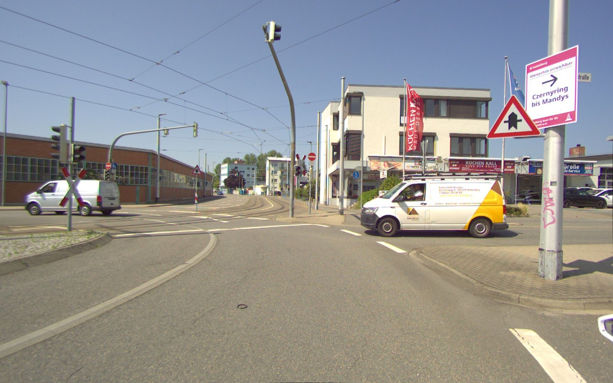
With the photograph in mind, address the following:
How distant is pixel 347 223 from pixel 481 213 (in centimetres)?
522

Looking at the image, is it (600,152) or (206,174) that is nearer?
(600,152)

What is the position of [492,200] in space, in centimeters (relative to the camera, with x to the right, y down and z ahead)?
(606, 20, 1039)

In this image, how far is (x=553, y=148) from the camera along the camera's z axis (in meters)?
5.34

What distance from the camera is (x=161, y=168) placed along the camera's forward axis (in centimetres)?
3940

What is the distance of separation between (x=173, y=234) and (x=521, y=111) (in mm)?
9159

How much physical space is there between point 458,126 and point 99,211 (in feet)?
99.7

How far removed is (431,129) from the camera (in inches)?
1202

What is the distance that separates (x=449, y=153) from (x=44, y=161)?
40802 mm

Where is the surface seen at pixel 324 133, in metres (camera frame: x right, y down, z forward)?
(1.87, -6.85, 37.43)

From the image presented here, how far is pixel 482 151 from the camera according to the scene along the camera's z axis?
3079cm

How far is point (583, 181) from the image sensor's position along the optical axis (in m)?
31.2

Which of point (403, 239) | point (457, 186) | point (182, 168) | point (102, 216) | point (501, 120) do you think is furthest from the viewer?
point (182, 168)

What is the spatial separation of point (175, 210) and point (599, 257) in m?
21.1

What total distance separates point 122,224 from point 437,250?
480 inches

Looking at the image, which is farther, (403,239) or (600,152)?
(600,152)

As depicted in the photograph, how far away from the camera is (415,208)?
10.6 m

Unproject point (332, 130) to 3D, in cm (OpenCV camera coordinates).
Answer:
(282, -730, 3753)

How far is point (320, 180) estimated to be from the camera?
41364 mm

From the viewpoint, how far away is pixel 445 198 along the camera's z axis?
34.5 ft

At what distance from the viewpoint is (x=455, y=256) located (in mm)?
6859

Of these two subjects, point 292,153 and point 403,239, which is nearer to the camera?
point 403,239

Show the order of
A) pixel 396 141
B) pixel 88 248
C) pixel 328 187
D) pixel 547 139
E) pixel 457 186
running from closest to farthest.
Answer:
pixel 547 139
pixel 88 248
pixel 457 186
pixel 396 141
pixel 328 187
